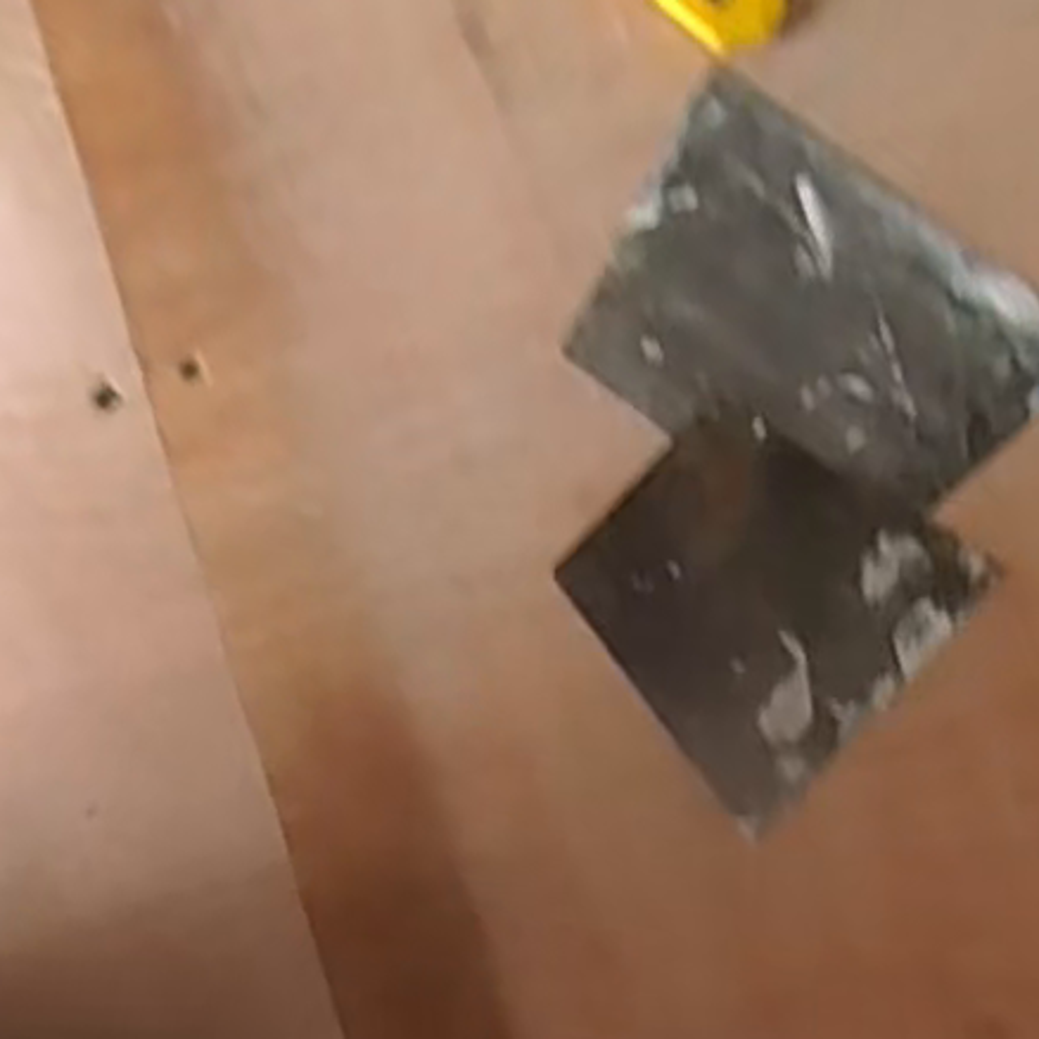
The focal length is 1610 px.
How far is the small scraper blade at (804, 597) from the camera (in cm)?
48.0
